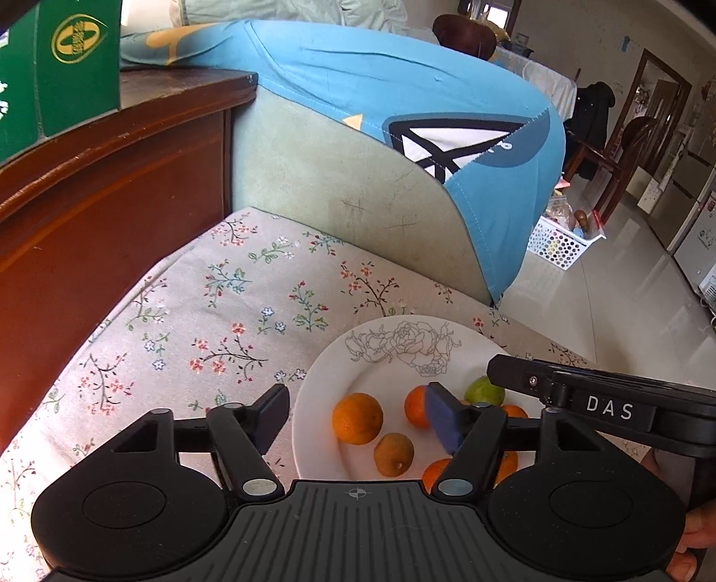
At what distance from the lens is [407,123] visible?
0.245m

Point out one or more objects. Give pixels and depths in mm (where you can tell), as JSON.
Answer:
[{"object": "orange", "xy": [357, 419], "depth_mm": 198}, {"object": "green fruit", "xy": [486, 390]}, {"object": "green box", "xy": [67, 67]}, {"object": "floral tablecloth", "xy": [202, 323], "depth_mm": 253}, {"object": "brown fruit", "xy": [394, 455], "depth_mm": 192}, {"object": "red-brown wooden cabinet", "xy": [112, 188], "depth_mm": 189}]

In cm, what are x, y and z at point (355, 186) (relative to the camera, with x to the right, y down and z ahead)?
(-0.3, -11.7, 30.3)

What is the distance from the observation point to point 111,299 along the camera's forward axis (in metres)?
0.236

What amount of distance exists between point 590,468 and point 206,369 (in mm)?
243

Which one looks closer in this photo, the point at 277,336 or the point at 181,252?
the point at 277,336

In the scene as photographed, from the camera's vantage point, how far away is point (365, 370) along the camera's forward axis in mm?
249

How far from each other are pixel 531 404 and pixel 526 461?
55mm

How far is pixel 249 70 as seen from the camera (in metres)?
0.260

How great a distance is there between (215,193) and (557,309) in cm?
103.2

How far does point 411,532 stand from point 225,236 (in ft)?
1.085

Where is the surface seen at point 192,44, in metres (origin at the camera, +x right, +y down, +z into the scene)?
(-0.185, -0.295, 0.249)

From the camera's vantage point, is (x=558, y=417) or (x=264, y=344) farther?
(x=264, y=344)

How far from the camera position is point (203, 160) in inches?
10.92

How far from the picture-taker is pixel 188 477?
0.060 meters

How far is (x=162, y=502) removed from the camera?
0.051 metres

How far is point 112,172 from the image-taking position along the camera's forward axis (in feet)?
0.593

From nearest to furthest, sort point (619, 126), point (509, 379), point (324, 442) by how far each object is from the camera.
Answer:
point (509, 379) → point (324, 442) → point (619, 126)
